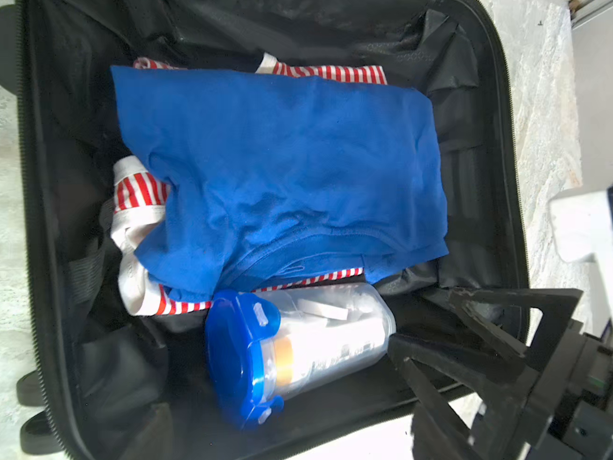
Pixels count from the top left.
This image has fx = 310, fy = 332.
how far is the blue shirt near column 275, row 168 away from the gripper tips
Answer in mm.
Approximately 193 millimetres.
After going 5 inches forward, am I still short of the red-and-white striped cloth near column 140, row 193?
Yes.
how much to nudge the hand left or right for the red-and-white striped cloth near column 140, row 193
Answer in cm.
10.4 centimetres to the left.
